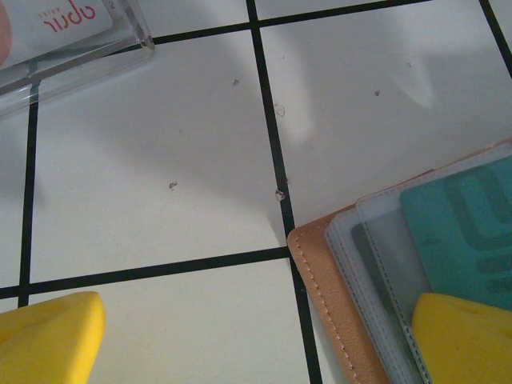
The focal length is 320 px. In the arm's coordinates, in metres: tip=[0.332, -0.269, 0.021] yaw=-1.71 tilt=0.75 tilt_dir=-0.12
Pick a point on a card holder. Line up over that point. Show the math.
Card holder: pixel (321, 280)
Where the gripper would land: (259, 305)
Offset right in the picture ≈ 0.021 m
Offset up in the picture ≈ 0.008 m
Picture right, in the arm's axes = (cos(yaw), sin(yaw)) = (cos(-1.71), sin(-1.71)) = (-0.139, -0.990)
Picture up, in the arm's axes = (-sin(yaw), cos(yaw)) = (0.990, -0.139)
Move = offset right × picture right + offset up × picture up = 0.021 × (-0.139, -0.990) + 0.008 × (0.990, -0.139) = (0.005, -0.022) m
Target = tip + move = (0.332, -0.269) + (0.005, -0.022) = (0.337, -0.291) m
Distance to move = √(0.005² + (-0.022)²) = 0.023 m
Lined up already (within 0.02 m)? 0.023 ≥ 0.02, so no
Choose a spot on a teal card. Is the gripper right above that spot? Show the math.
Teal card: pixel (468, 232)
Where the gripper would land: (259, 305)
Offset right in the picture ≈ 0.068 m
Offset up in the picture ≈ 0.023 m
Picture right, in the arm's axes = (cos(yaw), sin(yaw)) = (cos(-1.71), sin(-1.71)) = (-0.139, -0.990)
Picture up, in the arm's axes = (-sin(yaw), cos(yaw)) = (0.990, -0.139)
Move = offset right × picture right + offset up × picture up = 0.068 × (-0.139, -0.990) + 0.023 × (0.990, -0.139) = (0.013, -0.071) m
Target = tip + move = (0.332, -0.269) + (0.013, -0.071) = (0.345, -0.340) m
Distance to move = √(0.013² + (-0.071)²) = 0.072 m
Lined up (within 0.02 m)? 0.072 ≥ 0.02, so no
